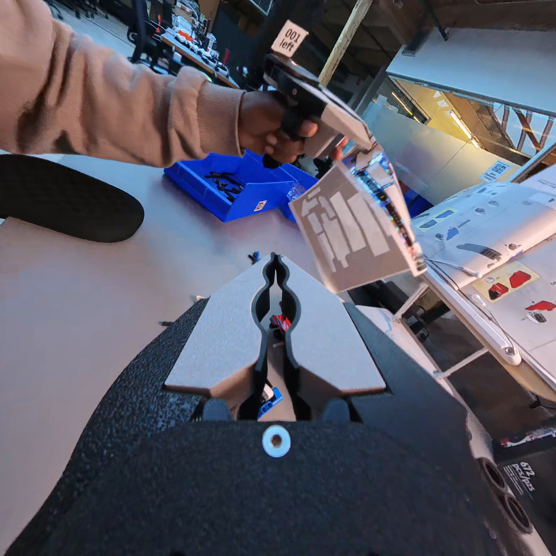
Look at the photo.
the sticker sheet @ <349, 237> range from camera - 27.0 centimetres
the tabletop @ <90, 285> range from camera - 26.1 centimetres
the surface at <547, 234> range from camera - 35.4 centimetres
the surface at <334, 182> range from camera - 28.5 centimetres
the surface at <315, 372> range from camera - 6.8 centimetres
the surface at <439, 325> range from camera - 272.3 centimetres
